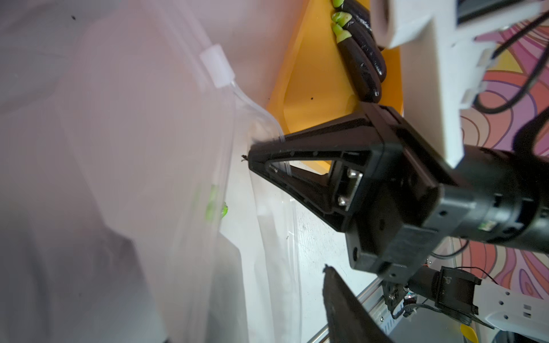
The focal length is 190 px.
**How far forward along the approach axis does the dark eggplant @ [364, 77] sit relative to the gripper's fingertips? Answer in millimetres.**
337 millimetres.

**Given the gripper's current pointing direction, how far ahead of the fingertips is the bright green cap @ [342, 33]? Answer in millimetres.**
360 millimetres.

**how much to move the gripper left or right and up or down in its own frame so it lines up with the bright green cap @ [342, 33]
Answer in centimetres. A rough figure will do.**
12 centimetres to the right; 14 centimetres up.

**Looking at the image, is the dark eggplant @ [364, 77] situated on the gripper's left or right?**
Right.

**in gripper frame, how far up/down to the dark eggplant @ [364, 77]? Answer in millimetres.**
67 millimetres up.

